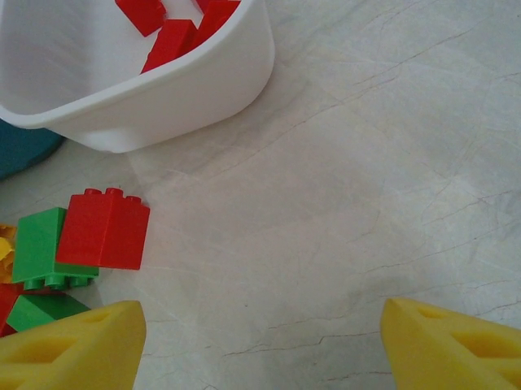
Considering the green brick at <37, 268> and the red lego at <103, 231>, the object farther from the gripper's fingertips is the green brick.
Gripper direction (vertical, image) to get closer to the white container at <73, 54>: up.
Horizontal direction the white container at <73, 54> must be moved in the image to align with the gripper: right.
